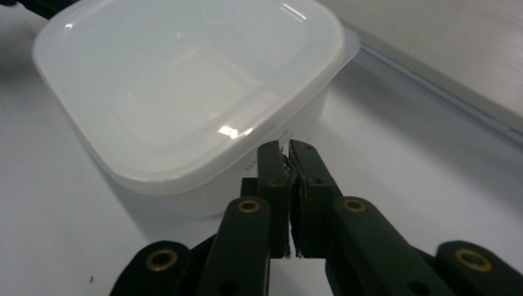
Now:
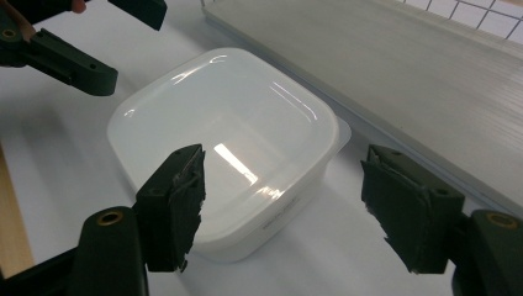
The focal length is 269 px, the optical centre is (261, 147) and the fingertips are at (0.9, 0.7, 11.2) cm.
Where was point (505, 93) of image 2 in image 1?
out of view
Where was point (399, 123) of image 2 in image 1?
[411, 51]
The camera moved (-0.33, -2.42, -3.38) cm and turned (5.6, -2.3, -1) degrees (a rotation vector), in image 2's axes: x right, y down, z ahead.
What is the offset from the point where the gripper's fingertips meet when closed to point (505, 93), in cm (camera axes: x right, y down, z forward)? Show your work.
Match in image 1: out of view, so can't triangulate
Estimated depth ~ 20.9 cm
Right of the camera ~ 19.2 cm
Down from the camera ~ -4.3 cm
Offset = (right, down, depth) - fingertips = (19.2, -4.3, 20.9) - (0.9, 0.7, 11.2) = (18.3, -5.0, 9.7) cm
Between the fingers? no
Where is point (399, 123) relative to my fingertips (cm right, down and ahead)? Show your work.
Match in image 1: (411, 51)
Lens distortion: small
Without the rotation = (411, 51) rotated by (-5.6, 2.3, 1) degrees = (422, 81)
Parallax in y = 81 - 123 = -42 px
Pixels from centre = 81 - 147 = -66 px
Depth = (focal length * move down - pixels from centre * move ahead) / parallax = (269 * (-2.42) - (-66) * (-3.38)) / (-42) = (-650.98 - 223.08) / (-42) = -874.06 / (-42) = 20.8 cm
Right of the camera = (x - centre x) * depth / focal length = (399 - 261) * 20.8 / 269 = 10.7 cm
Down from the camera = (y - centre y) * depth / focal length = (123 - 147) * 20.8 / 269 = -1.9 cm
Offset = (right, down, depth) - fingertips = (10.7, -1.9, 20.8) - (0.9, 0.7, 11.2) = (9.8, -2.6, 9.6) cm
Between the fingers? no
